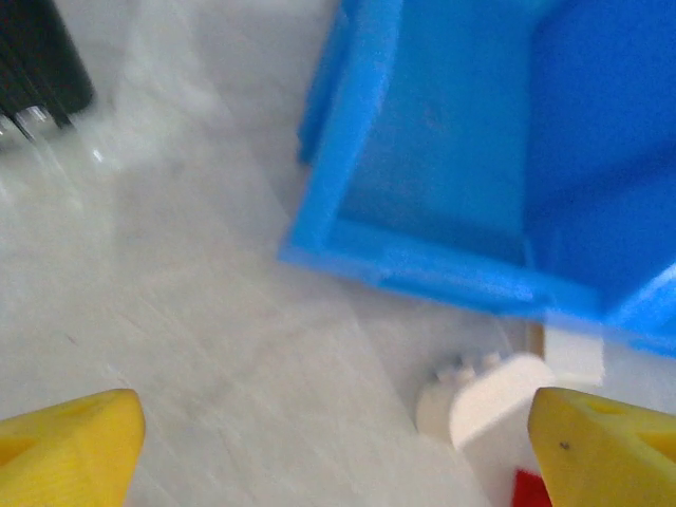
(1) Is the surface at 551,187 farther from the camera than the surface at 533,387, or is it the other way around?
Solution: That would be the surface at 551,187.
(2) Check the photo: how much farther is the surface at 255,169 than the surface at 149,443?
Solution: The surface at 255,169 sits 4.0 centimetres further back.
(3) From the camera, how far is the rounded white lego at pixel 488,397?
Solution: It's about 18.3 centimetres away.
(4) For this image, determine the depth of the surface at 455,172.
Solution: I'd estimate 23.9 centimetres.
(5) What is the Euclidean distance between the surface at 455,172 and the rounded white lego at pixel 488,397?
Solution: I'd say 12.4 centimetres.
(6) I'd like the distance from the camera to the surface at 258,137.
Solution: 21.4 centimetres, roughly.
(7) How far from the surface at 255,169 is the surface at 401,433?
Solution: ~14.9 centimetres
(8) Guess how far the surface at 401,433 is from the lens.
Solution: Roughly 20.0 centimetres from the viewpoint.
